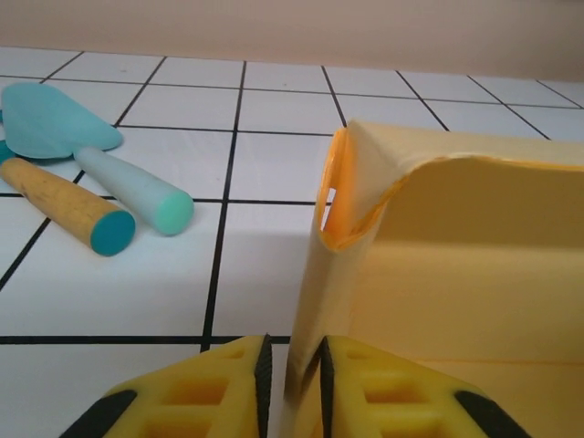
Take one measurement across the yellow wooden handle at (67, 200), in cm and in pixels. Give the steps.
Physical span: about 2.2 cm
Edges: (53, 220), (78, 186)
Span in the image = sqrt((78 - 53)^2 + (220 - 186)^2) = 42 px
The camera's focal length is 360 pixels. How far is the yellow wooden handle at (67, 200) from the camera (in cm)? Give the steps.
Depth = focal length * physical span / span in the image = 360 * 2.2 / 42 = 18.9 cm
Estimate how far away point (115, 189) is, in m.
0.208
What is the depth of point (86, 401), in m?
0.132
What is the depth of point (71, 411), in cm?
13.0
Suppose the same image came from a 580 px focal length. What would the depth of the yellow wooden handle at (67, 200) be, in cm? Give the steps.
Depth = focal length * physical span / span in the image = 580 * 2.2 / 42 = 30.4 cm
